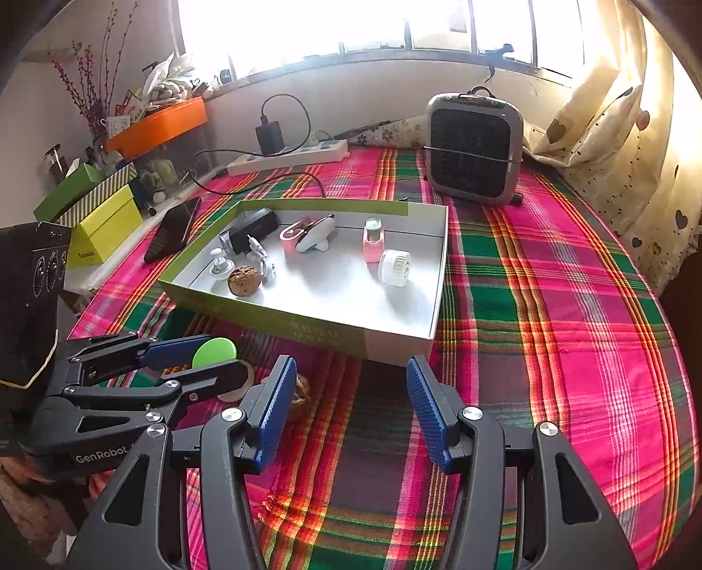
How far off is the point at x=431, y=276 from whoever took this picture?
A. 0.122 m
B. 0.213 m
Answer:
B.
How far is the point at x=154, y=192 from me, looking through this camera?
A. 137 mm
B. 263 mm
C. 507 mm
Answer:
C.
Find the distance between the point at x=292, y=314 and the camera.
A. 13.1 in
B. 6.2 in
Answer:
B.
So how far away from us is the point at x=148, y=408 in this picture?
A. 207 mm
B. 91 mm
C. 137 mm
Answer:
B.
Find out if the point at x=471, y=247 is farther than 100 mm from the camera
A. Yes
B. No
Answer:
A.
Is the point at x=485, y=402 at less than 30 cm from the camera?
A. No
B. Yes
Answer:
B.
